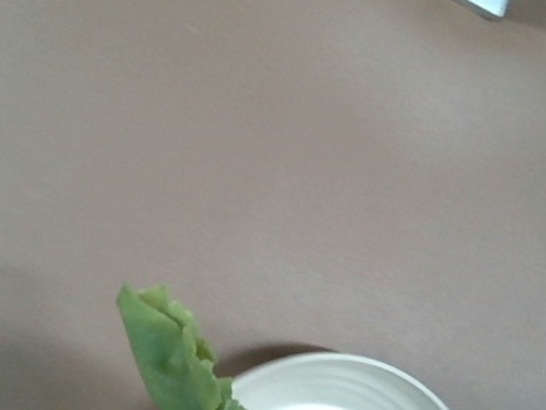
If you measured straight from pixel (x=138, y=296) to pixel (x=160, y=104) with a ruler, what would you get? approximately 166 mm
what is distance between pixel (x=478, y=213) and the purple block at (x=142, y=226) not visible
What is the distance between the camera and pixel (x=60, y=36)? approximately 291 mm
